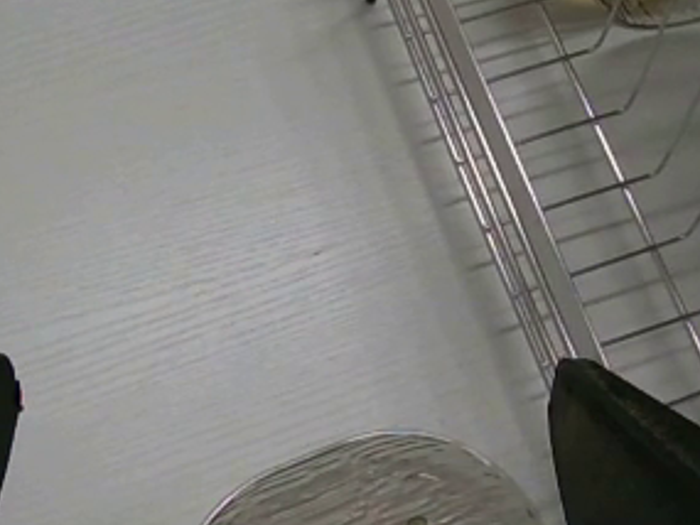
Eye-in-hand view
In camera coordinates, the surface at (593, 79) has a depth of 44.5 cm.
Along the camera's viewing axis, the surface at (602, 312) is 41.1 cm out.
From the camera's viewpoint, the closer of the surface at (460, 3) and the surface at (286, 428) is the surface at (286, 428).
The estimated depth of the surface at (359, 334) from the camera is 39.4 cm.
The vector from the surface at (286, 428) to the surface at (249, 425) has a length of 1.4 cm.
